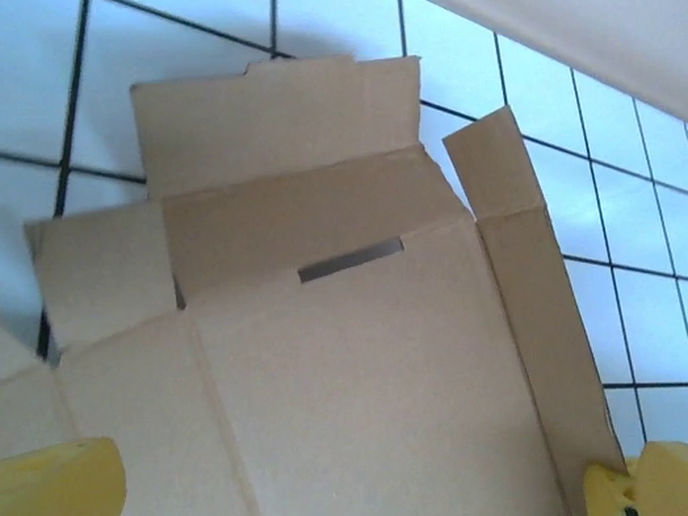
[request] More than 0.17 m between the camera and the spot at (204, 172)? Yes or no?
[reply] Yes
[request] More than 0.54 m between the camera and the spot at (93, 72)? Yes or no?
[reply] No
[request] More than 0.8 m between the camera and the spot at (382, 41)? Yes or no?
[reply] No
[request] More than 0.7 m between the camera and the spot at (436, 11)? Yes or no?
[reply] No
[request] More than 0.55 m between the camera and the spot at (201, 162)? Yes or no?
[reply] No
